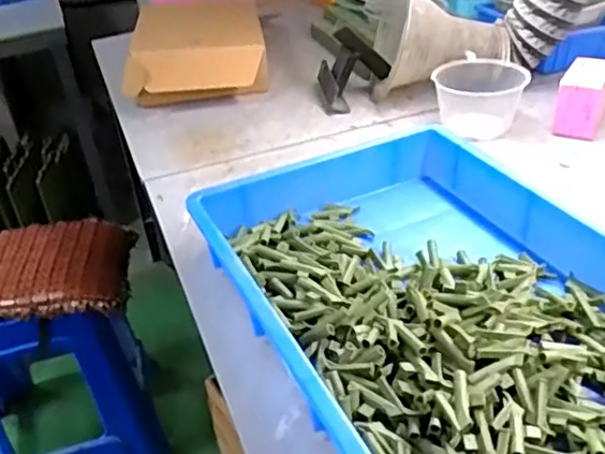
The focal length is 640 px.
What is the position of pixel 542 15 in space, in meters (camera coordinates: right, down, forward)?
(0.384, -0.340, 1.067)

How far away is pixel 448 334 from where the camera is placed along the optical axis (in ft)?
1.97

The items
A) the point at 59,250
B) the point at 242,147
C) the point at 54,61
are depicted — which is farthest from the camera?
the point at 54,61

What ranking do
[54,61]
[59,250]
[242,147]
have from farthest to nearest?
1. [54,61]
2. [59,250]
3. [242,147]

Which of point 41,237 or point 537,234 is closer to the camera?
point 537,234

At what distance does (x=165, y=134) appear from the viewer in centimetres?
109.1

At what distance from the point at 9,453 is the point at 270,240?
82.7 centimetres

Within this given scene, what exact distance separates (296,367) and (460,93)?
637 millimetres

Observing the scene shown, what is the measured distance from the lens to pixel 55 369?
5.501 feet

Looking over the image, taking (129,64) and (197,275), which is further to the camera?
(129,64)

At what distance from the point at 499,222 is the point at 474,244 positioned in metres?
0.05

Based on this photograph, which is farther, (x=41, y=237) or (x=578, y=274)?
(x=41, y=237)

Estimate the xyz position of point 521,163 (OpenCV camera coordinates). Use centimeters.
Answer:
(31.1, -9.0, 94.1)

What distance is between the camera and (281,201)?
0.84m

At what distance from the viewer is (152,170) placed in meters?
1.00

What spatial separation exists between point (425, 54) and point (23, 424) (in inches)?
50.64

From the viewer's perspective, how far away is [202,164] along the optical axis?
1.01m

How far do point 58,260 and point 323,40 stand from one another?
29.17 inches

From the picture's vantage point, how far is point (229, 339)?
0.70m

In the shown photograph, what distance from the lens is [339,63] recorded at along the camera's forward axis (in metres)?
1.14

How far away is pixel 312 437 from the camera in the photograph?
22.90 inches

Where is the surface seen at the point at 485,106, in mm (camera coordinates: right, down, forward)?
(285, -188, 1031)

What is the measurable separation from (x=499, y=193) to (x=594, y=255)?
14.5 centimetres
